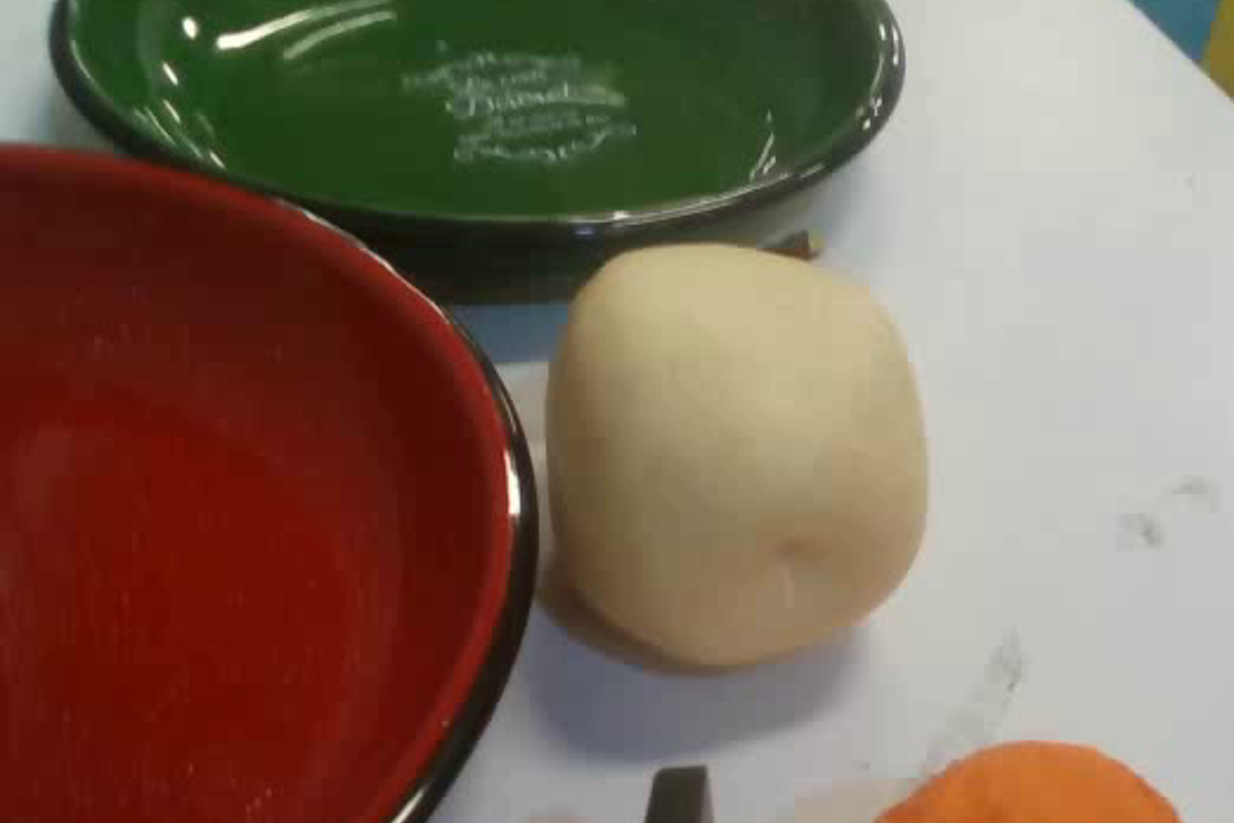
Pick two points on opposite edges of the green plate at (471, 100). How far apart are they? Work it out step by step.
Physical size: about 19.1 cm
Opposite edges: (91, 121), (885, 121)
Size in the image = 885 - 91 = 794 px
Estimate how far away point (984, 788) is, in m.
0.199
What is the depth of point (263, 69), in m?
0.406
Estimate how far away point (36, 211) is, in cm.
30.9
